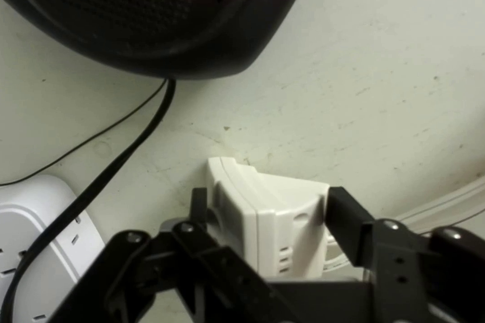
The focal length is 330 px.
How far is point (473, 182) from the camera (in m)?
0.20
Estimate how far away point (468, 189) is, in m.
0.20
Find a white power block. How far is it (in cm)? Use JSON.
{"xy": [268, 207], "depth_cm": 14.5}
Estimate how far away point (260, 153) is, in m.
0.19
